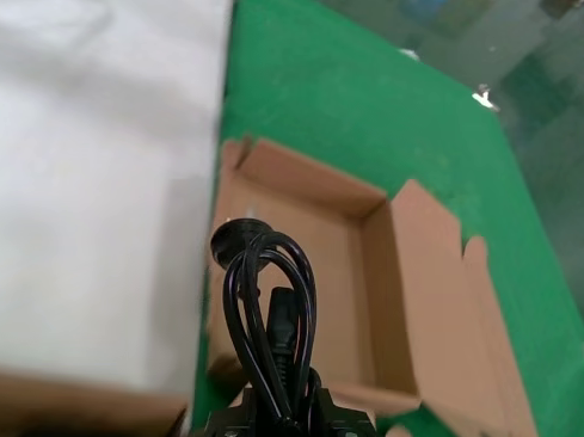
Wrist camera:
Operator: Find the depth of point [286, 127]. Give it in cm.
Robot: 63.4
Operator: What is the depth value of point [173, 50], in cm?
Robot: 63.8
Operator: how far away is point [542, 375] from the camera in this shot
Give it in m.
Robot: 0.606
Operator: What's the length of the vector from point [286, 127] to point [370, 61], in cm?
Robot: 34.1
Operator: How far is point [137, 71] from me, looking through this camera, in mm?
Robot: 574
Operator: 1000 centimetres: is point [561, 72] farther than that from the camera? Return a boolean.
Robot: false
